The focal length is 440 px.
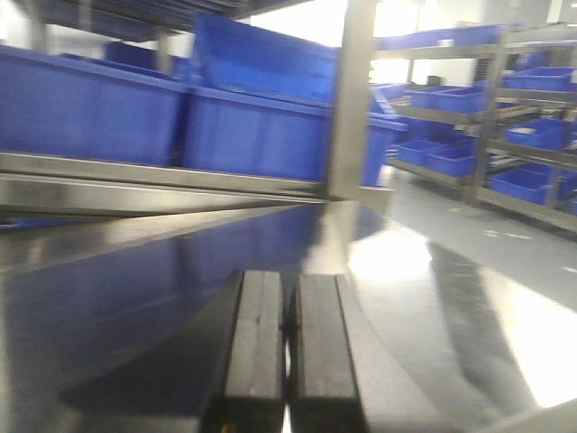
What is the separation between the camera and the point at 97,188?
0.666 m

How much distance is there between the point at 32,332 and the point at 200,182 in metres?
0.422

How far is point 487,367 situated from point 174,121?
23.87 inches

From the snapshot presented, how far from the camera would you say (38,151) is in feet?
2.297

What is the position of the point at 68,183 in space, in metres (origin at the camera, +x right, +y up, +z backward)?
(-0.302, 0.018, -0.645)

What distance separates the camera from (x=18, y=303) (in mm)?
422

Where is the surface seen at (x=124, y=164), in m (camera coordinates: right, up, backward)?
(-0.245, 0.050, -0.714)

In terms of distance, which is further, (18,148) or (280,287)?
(18,148)

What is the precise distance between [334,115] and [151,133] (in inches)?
13.12

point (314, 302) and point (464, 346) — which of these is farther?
point (464, 346)

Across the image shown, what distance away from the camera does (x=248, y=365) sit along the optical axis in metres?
0.078

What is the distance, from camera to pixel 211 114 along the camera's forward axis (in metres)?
0.782

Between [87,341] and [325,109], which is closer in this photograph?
[87,341]

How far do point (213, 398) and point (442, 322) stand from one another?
42.1 cm

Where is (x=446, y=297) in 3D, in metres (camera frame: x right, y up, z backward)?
(0.185, -0.111, -0.494)

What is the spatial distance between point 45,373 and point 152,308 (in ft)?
0.373

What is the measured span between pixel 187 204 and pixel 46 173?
21.1 centimetres

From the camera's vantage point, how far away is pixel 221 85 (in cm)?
78.8

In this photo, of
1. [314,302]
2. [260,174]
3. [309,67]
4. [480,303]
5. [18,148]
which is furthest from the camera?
[309,67]

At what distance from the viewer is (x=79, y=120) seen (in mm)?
716

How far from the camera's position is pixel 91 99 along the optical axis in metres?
0.716

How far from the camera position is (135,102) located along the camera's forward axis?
29.38 inches

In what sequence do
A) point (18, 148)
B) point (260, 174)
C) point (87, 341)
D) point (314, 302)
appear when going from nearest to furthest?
1. point (314, 302)
2. point (87, 341)
3. point (18, 148)
4. point (260, 174)
